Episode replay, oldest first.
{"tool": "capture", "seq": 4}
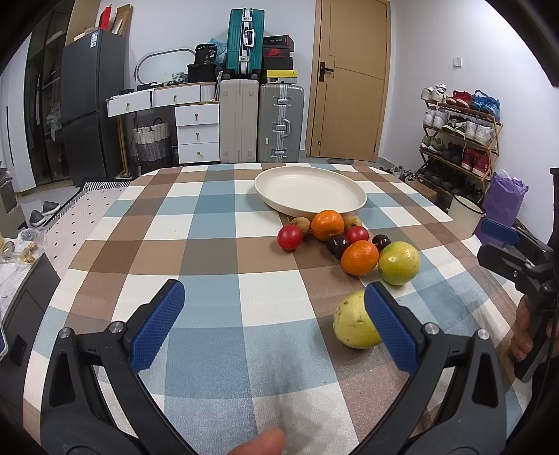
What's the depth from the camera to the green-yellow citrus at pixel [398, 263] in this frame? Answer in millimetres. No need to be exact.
188 mm
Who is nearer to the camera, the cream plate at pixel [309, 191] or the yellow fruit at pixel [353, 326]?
The yellow fruit
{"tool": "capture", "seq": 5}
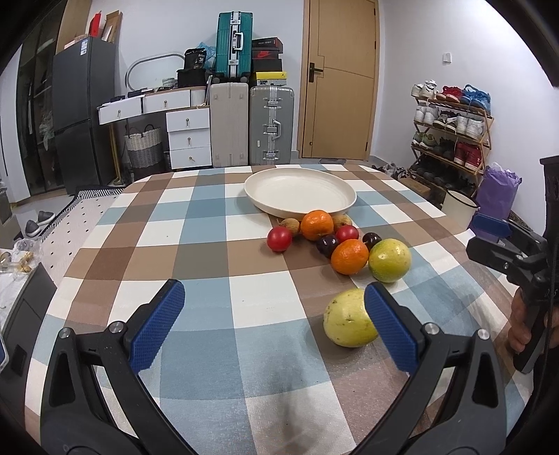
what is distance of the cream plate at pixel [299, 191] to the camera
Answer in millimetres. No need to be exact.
410 mm
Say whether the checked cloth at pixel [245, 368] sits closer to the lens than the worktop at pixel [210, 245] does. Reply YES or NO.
YES
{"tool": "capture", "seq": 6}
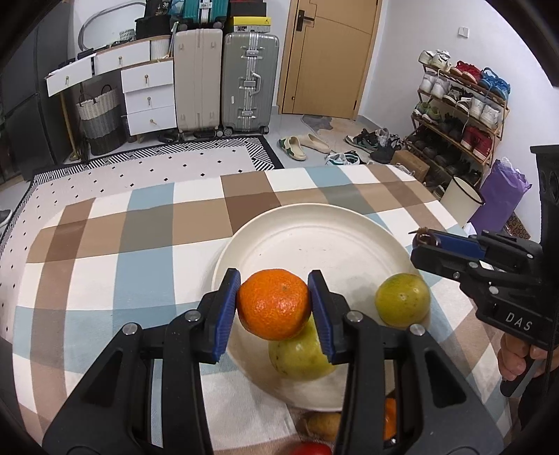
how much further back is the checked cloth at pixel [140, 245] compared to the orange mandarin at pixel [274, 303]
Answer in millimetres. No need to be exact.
100 mm
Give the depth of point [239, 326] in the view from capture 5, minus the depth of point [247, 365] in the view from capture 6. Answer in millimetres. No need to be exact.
52 mm
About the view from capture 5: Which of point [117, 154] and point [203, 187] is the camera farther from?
Point [117, 154]
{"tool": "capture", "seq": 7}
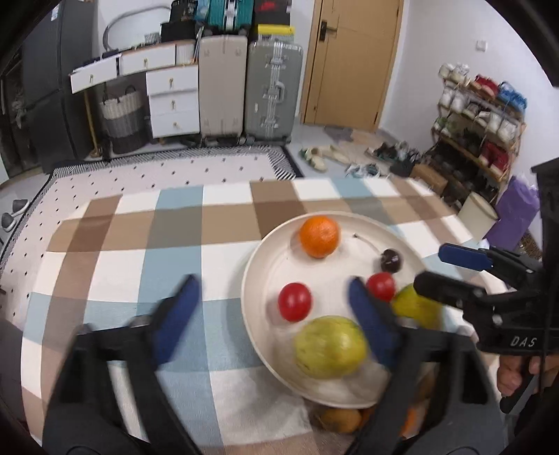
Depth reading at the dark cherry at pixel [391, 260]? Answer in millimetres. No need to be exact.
196 mm
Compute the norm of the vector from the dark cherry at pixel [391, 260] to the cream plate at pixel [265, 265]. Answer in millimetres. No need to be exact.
129 mm
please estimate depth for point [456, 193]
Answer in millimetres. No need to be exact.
1048 mm
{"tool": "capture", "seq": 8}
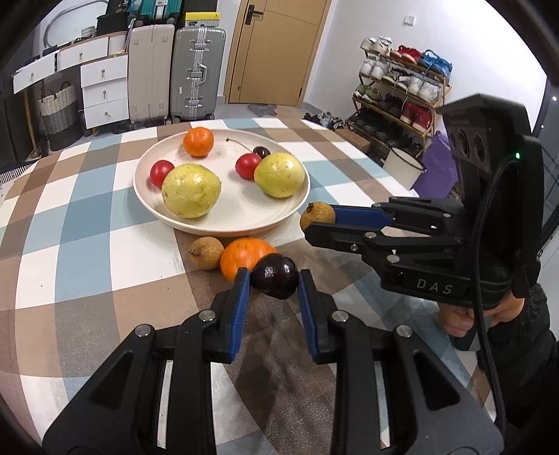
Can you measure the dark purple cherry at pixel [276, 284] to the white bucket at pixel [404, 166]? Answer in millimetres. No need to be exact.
1201 mm
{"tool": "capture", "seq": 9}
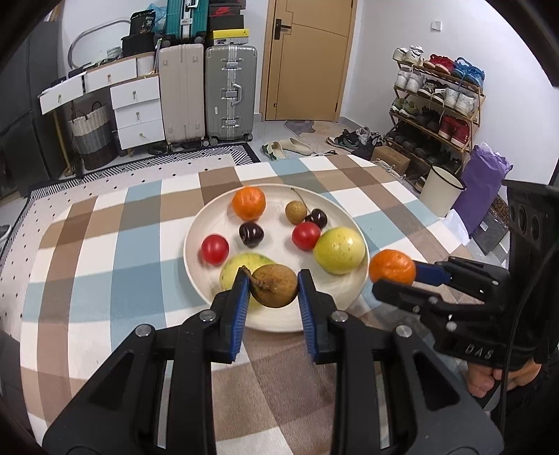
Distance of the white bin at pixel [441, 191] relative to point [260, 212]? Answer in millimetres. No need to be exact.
1134 mm
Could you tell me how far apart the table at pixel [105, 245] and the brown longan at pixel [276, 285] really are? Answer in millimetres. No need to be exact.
248 mm
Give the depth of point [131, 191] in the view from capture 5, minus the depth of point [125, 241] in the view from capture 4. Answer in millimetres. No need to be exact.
151 mm
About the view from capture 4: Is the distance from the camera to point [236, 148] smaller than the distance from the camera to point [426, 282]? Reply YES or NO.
NO
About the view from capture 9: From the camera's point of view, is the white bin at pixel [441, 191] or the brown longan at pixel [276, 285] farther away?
The white bin
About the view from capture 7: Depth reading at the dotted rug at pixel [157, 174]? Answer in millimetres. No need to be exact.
1076 mm
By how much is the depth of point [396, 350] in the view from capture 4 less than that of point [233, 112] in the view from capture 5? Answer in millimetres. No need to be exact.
1399 mm
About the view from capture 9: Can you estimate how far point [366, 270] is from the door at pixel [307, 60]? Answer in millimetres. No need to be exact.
2146 mm
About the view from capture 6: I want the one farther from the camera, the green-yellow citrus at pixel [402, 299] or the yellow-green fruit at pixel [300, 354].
The green-yellow citrus
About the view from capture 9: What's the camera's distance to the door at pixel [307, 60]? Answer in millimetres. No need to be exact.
1631 mm
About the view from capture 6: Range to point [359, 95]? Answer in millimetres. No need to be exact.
1890 mm
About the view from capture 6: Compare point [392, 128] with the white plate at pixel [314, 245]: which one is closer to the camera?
The white plate at pixel [314, 245]
